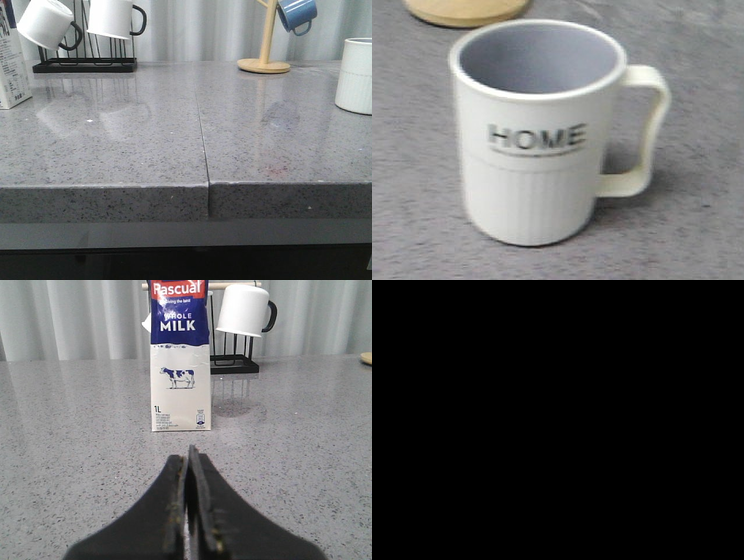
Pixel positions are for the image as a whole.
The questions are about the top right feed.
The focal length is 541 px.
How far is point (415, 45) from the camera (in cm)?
48.5
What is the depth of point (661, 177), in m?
0.34
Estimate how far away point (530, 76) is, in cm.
30.6
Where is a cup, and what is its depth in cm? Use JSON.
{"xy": [538, 130], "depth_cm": 24.3}
